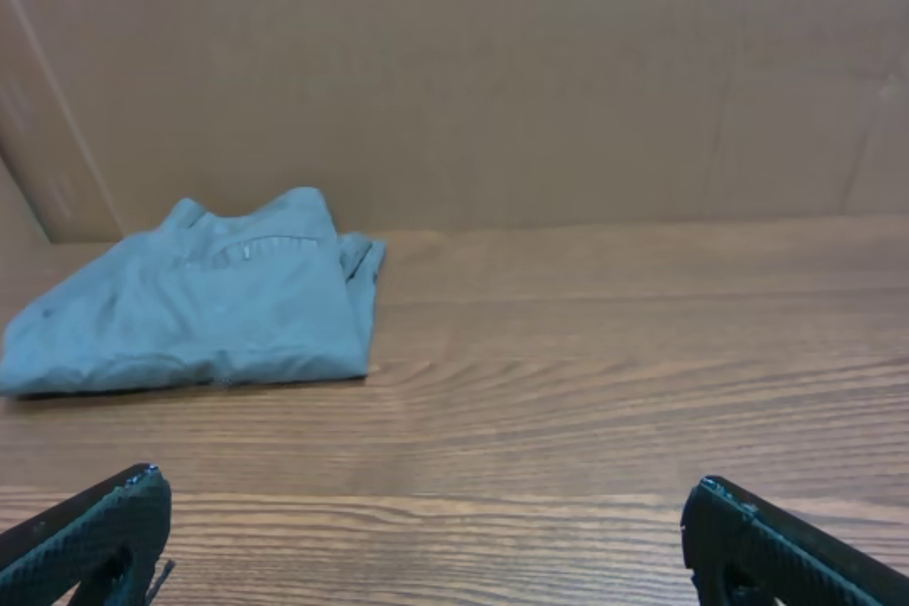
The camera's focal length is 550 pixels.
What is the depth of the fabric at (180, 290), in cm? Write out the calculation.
Actual span ≈ 27.6 cm
Opposite edges: (39, 298), (374, 281)
Span in pixels = √((374 − 39)² + (298 − 281)²) = 335 px
Depth = focal length × actual span ÷ span in pixels = 550 × 27.6 ÷ 335 = 45.3 cm
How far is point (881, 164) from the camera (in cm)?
54.2
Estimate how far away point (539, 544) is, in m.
0.270
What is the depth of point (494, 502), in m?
0.293
